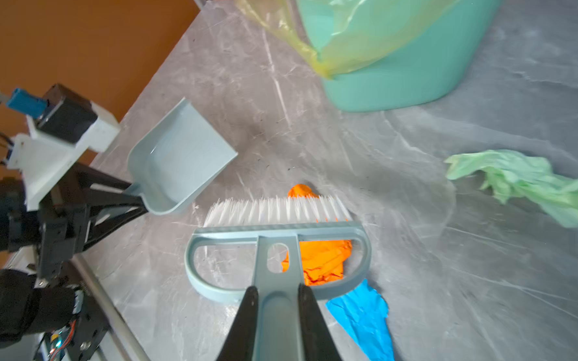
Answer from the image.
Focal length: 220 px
the white-bristled brush @ (278, 233) depth from viewpoint ... 11.6 centimeters
farther-by pixel (75, 5) vs the pale green wad @ (527, 182) ... 25.0 centimeters
pixel (307, 126) depth value ... 36.2 centimeters
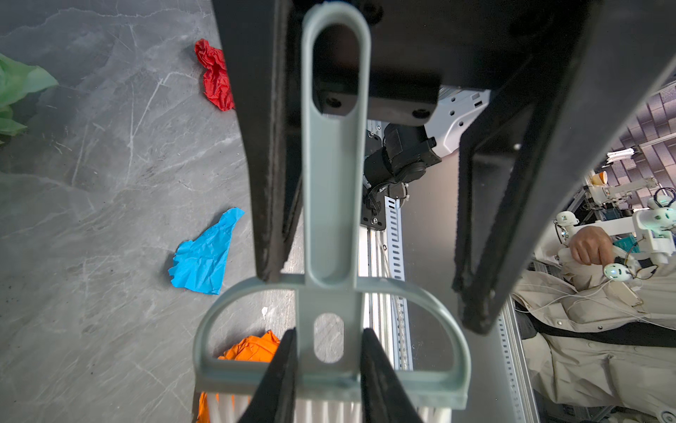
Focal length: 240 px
the grey-green brush @ (331, 204) depth from viewpoint ... 7.5 centimeters
farther-by pixel (497, 352) vs pixel (259, 246) ... 47.3 centimeters
pixel (575, 302) depth value ... 72.6 centimeters
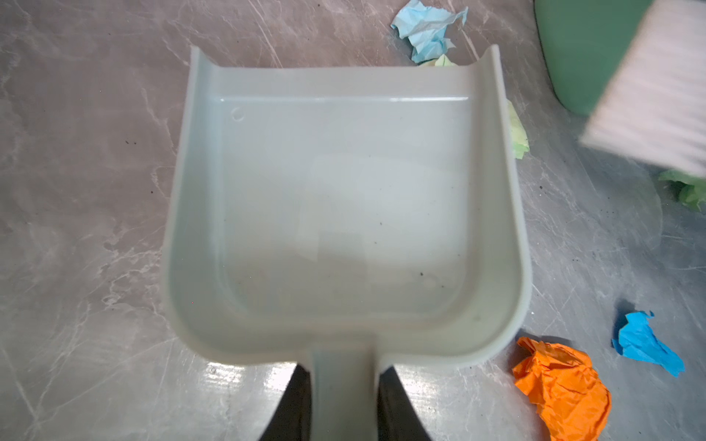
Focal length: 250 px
the empty grey dustpan @ (344, 191) depth from viewpoint ... 10.6 centimeters
farther-by pixel (57, 48) vs pixel (305, 388) ... 11.0 centimeters
pixel (210, 67) depth value ... 10.8 centimeters
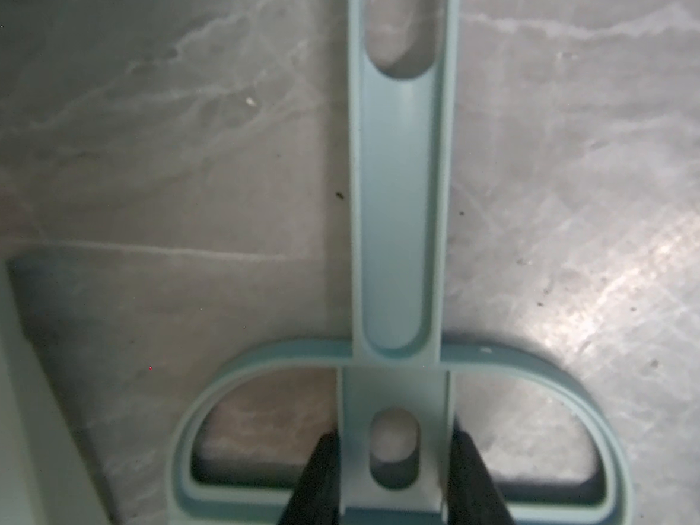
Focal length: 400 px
the grey-green brush @ (404, 188) depth from viewpoint ... 7.4 centimeters
pixel (106, 341) depth value ... 10.4 centimeters
